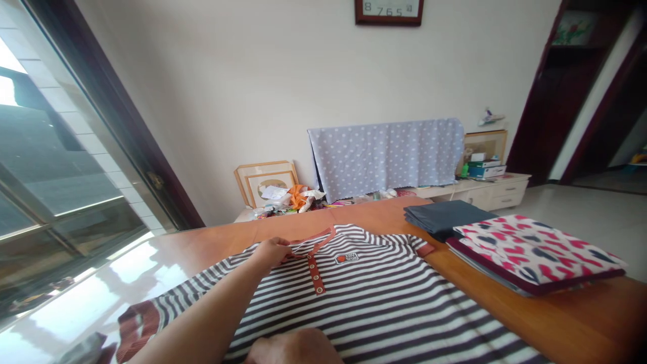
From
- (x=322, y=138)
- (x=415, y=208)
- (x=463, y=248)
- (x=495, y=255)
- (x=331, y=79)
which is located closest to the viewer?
(x=495, y=255)

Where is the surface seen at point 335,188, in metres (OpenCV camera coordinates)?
(0.086, 0.024, 1.283)

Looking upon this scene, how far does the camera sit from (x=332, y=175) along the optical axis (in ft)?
4.017

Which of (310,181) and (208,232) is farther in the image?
(310,181)

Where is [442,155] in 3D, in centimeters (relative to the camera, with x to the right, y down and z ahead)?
(104.6, -36.5, 144.3)

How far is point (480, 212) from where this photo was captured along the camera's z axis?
0.484 m

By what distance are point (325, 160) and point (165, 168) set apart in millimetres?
1053

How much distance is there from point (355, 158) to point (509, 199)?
75.41 inches

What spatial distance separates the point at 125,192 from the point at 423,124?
7.448ft

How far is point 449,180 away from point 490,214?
1.279 metres

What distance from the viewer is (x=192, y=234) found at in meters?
0.718

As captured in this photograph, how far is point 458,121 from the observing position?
1342mm

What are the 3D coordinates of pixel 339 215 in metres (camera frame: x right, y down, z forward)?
(0.059, 0.157, 0.655)

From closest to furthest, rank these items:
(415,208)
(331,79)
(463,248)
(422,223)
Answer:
(463,248), (422,223), (415,208), (331,79)

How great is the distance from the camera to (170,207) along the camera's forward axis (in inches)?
42.41

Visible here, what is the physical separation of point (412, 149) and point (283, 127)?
3.518ft

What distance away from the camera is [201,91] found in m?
1.028

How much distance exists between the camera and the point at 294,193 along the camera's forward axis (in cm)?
125.6

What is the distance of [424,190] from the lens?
58.81 inches

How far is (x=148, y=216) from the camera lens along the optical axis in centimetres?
120.4

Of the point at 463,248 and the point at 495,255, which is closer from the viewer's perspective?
the point at 495,255

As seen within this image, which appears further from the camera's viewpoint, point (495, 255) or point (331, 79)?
point (331, 79)

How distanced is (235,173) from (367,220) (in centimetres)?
120.2
